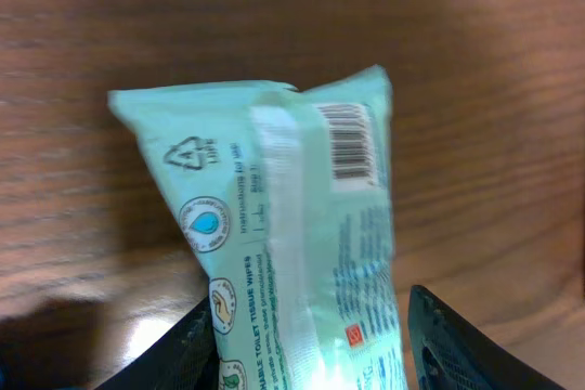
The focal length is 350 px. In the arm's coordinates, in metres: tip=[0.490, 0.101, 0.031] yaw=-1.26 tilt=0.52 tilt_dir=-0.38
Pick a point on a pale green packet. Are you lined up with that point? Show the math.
Pale green packet: pixel (267, 155)
Where the gripper would land: (308, 322)
Offset right in the image ≈ -0.012 m
Offset up in the image ≈ 0.045 m
Image right, in the arm's axes = (cos(yaw), sin(yaw)) = (cos(-1.26), sin(-1.26)) = (0.306, -0.952)
Image up, in the arm's axes = (-sin(yaw), cos(yaw)) = (0.952, 0.306)
Move = offset right * image right + offset up * image up = -0.012 * (0.306, -0.952) + 0.045 * (0.952, 0.306) = (0.039, 0.025) m
New position = tip + move = (0.490, 0.101) + (0.039, 0.025) = (0.529, 0.126) m
Length of the move = sqrt(0.039^2 + 0.025^2) = 0.046 m
Lined up (within 0.02 m)? 0.046 >= 0.02, so no
